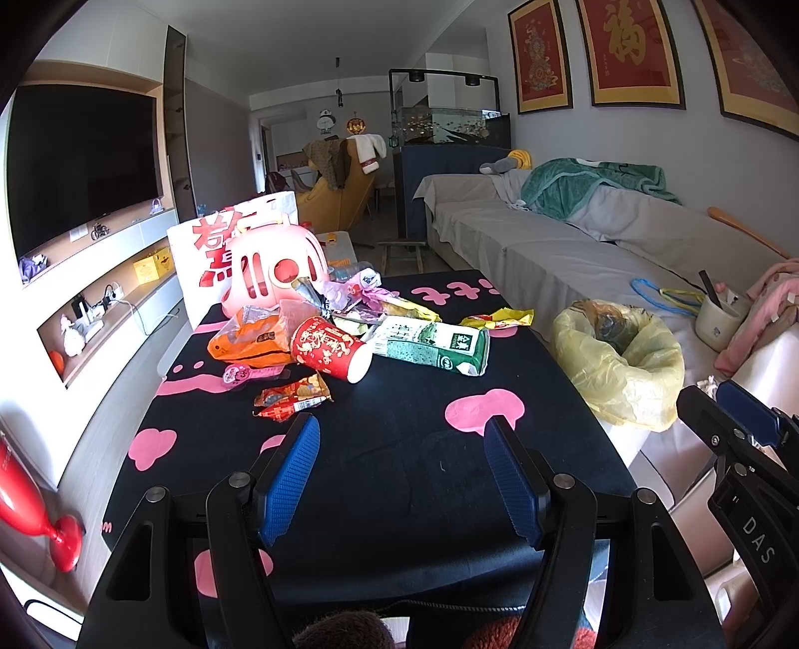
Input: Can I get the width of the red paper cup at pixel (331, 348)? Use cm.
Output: 5.6
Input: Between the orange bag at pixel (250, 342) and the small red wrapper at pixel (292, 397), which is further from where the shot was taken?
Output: orange bag
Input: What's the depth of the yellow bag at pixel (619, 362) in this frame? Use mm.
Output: 327
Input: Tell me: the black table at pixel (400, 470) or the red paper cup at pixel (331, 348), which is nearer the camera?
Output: black table
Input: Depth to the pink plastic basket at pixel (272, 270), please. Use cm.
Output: 46.7
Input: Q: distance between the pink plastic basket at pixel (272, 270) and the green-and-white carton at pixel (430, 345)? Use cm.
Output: 28.7
